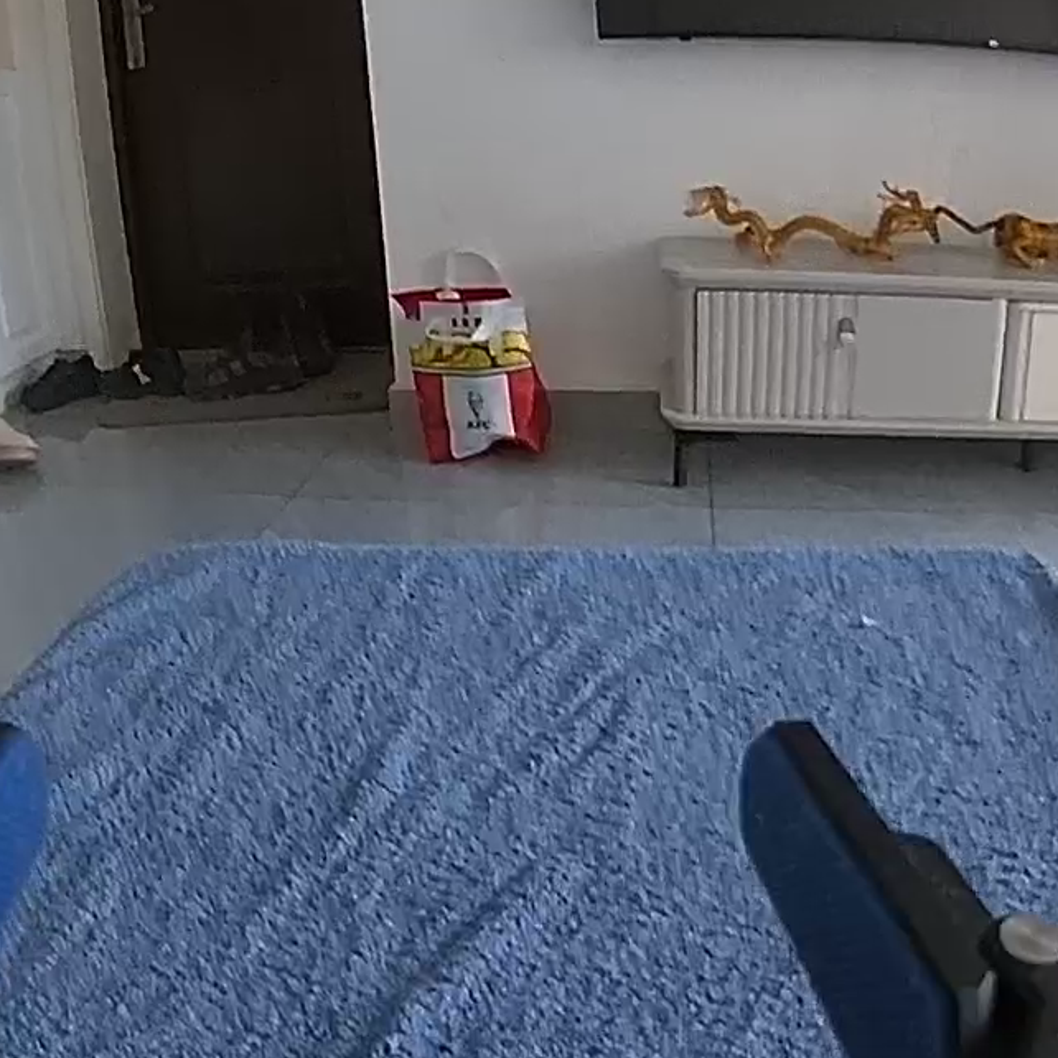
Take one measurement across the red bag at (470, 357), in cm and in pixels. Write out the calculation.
Actual span ≈ 23.9 cm
Edges: (413, 369), (530, 345)
Apparent span = √((530 - 413)² + (369 - 345)²) = 119 px
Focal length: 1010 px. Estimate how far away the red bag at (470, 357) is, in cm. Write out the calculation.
Depth = focal length × actual span / apparent span = 1010 × 23.9 / 119 = 202.8 cm
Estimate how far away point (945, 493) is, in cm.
167.3
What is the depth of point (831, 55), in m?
1.693
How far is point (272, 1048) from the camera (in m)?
0.293
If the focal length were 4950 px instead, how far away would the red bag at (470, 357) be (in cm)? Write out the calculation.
Depth = focal length × actual span / apparent span = 4950 × 23.9 / 119 = 994.2 cm
